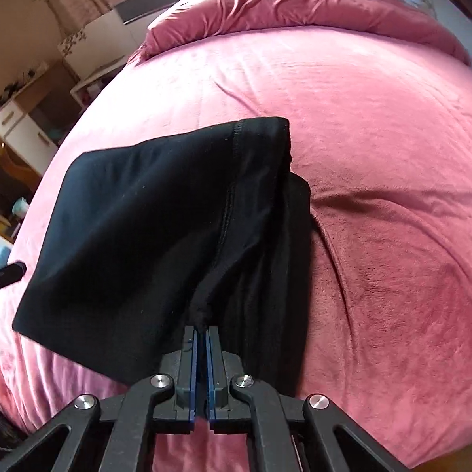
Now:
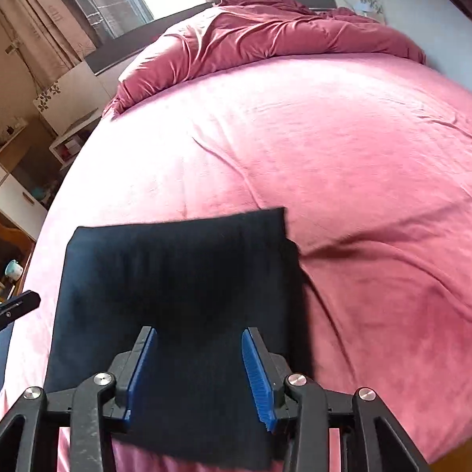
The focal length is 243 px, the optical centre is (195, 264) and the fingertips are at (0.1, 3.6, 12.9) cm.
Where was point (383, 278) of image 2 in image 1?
[399, 242]
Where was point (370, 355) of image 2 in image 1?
[376, 322]
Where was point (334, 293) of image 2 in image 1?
[344, 247]
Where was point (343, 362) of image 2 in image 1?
[345, 324]
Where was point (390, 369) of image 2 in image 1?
[395, 344]
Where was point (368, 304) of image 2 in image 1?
[380, 267]
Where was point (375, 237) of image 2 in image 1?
[395, 199]
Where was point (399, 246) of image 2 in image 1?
[419, 214]
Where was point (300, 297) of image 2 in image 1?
[305, 244]
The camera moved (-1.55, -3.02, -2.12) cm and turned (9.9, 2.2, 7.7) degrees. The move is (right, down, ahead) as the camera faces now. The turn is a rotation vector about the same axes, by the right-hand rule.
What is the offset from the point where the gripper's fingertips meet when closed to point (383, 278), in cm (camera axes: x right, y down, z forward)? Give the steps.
Same point in image 1: (399, 242)
Lens distortion: too large to triangulate
Depth ≈ 19.4 cm
Right of the camera ≈ 19.4 cm
Down from the camera ≈ 1.4 cm
Offset = (right, down, depth) - fingertips = (19.4, 1.4, 19.4) - (0.1, 3.6, 12.9) = (19.3, -2.2, 6.5) cm
Is that point where the fingertips would close? no
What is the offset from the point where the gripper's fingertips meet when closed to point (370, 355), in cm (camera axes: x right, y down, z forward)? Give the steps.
Same point in image 1: (376, 322)
Lens distortion: too large to triangulate
Depth ≈ 16.6 cm
Right of the camera ≈ 16.0 cm
Down from the camera ≈ 8.2 cm
Offset = (right, down, depth) - fingertips = (16.0, 8.2, 16.6) - (0.1, 3.6, 12.9) = (15.9, 4.6, 3.7) cm
Is that point where the fingertips would close? no
